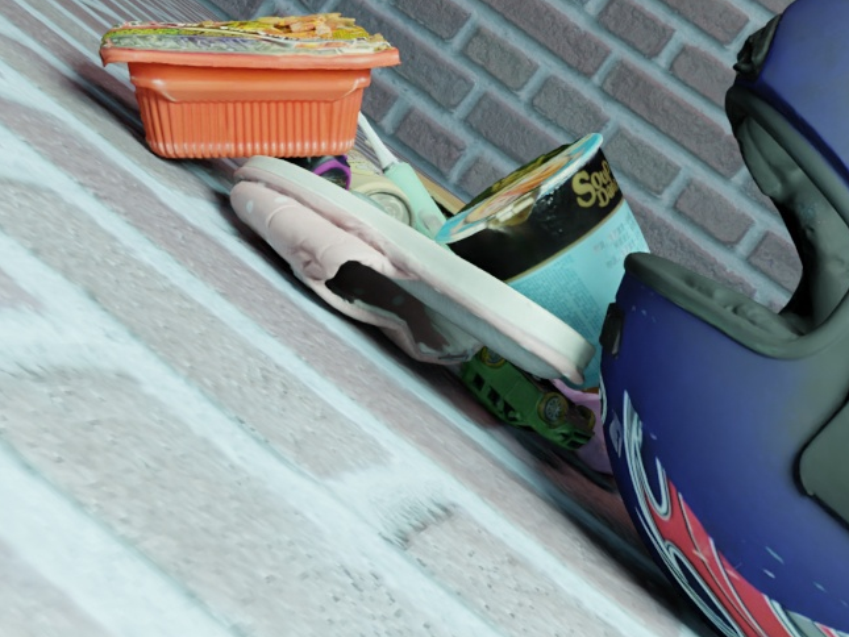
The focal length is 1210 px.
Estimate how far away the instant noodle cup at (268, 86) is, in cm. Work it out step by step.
Edge pixels: (102, 63), (397, 50)
True size: about 18.1 cm
Size in pixels = sqrt((397 - 102)^2 + (63 - 50)^2) = 295 px
Depth = focal length * true size / size in pixels = 1210 * 18.1 / 295 = 74.2 cm
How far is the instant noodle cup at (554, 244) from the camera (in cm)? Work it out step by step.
Edge pixels: (447, 218), (598, 383)
True size: about 12.9 cm
Size in pixels = sqrt((598 - 447)^2 + (383 - 218)^2) = 224 px
Depth = focal length * true size / size in pixels = 1210 * 12.9 / 224 = 69.7 cm
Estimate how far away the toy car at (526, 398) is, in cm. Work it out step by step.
Edge pixels: (461, 367), (592, 437)
True size: about 8.3 cm
Size in pixels = sqrt((592 - 461)^2 + (437 - 367)^2) = 149 px
Depth = focal length * true size / size in pixels = 1210 * 8.3 / 149 = 67.4 cm
